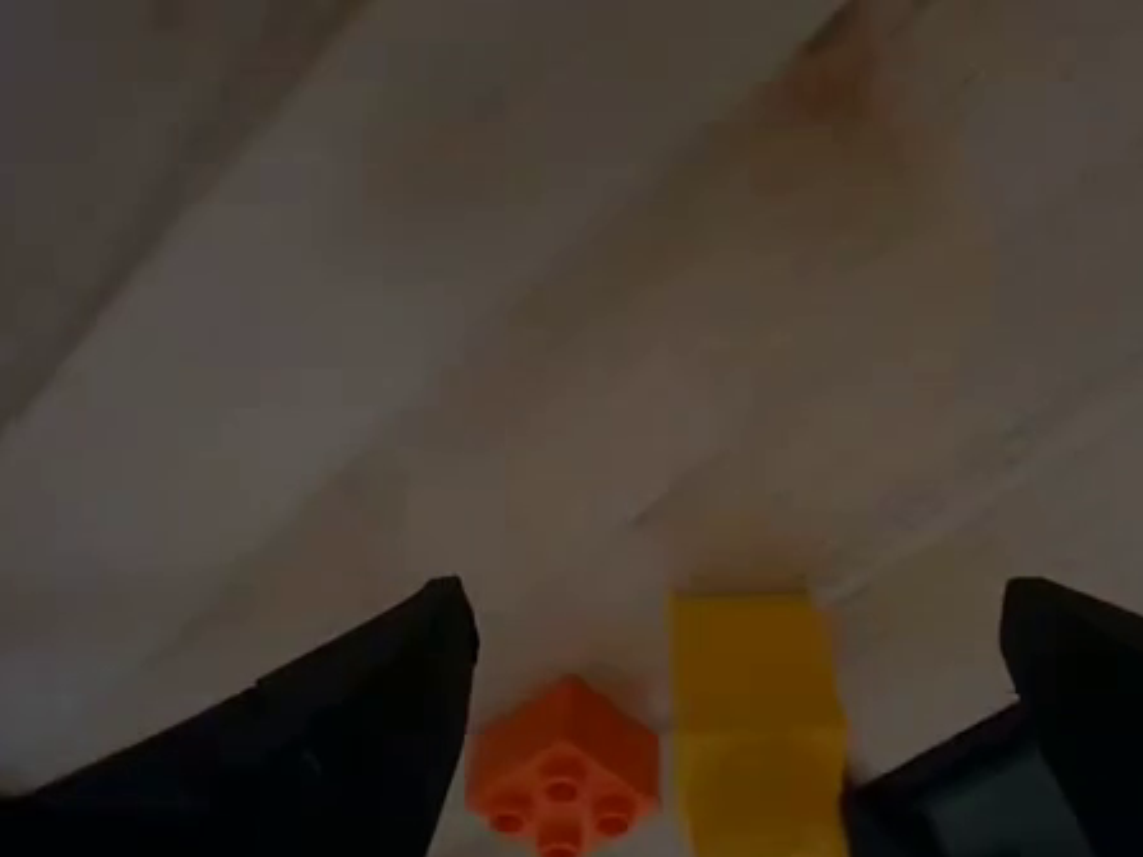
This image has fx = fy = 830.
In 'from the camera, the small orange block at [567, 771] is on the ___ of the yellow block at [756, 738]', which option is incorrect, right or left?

right

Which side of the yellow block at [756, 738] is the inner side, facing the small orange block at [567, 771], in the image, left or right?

left

